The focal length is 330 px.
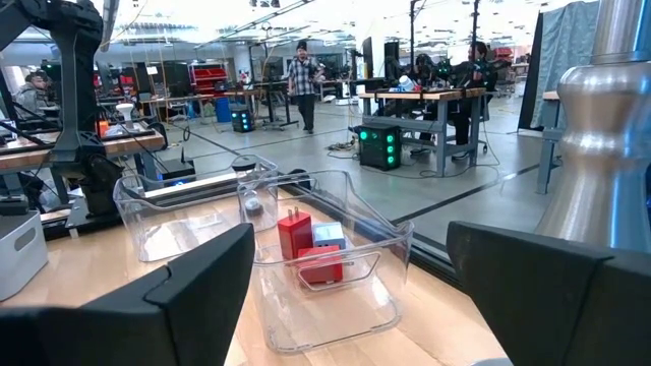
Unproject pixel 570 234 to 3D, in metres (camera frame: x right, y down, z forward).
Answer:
(0.110, 0.023, 0.147)

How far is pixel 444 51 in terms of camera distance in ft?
14.50

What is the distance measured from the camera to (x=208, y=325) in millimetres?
74

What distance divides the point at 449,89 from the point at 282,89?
2900 mm

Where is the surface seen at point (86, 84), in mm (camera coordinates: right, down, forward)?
(-444, -183, 613)

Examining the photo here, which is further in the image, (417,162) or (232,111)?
(232,111)

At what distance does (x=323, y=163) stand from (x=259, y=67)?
2453 millimetres

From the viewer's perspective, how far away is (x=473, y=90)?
10.697 ft

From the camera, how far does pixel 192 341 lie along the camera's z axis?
0.07 meters

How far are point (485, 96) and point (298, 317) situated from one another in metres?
3.76

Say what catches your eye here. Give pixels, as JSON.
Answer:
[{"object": "clear tray", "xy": [336, 280]}]

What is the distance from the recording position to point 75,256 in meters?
0.54

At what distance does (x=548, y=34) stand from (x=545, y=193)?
305.7cm

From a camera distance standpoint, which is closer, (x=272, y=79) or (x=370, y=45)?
(x=370, y=45)

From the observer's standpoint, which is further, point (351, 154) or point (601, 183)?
point (351, 154)

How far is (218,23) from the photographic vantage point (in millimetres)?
4829

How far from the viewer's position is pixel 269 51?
16.859ft

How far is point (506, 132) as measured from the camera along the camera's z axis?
193.66 inches
